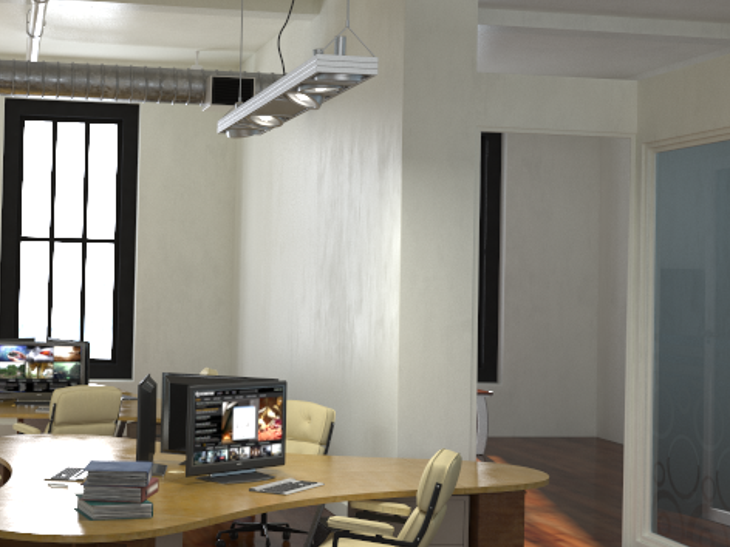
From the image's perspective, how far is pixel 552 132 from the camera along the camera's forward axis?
10.0 m

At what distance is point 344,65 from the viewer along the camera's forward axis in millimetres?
6476

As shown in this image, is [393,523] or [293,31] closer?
[393,523]

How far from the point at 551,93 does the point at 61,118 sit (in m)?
7.91

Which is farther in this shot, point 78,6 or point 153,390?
point 78,6

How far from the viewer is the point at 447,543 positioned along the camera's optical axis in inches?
323

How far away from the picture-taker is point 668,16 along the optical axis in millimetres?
13021

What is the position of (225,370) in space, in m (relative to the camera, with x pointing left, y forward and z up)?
(1.69, 16.37, -1.15)

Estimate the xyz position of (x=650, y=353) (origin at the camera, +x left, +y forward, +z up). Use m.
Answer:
(-2.03, 10.06, -0.57)

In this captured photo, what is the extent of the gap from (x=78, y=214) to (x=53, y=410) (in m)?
13.5

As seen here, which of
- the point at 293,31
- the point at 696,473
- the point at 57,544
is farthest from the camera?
the point at 293,31

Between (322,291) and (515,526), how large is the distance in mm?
4172

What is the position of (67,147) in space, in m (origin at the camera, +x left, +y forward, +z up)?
(5.20, 23.50, 2.20)

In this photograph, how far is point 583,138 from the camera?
17580 mm

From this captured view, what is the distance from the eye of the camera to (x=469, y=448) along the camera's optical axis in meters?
9.86

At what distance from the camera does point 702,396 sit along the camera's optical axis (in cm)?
938

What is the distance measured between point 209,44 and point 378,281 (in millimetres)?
5510

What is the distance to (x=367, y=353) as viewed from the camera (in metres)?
10.5

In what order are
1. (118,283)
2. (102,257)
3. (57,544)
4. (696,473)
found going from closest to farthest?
(57,544), (696,473), (118,283), (102,257)

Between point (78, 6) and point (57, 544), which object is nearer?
point (57, 544)

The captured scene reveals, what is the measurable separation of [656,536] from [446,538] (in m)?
2.35

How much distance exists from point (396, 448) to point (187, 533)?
5.67 feet

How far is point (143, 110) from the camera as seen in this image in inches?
634
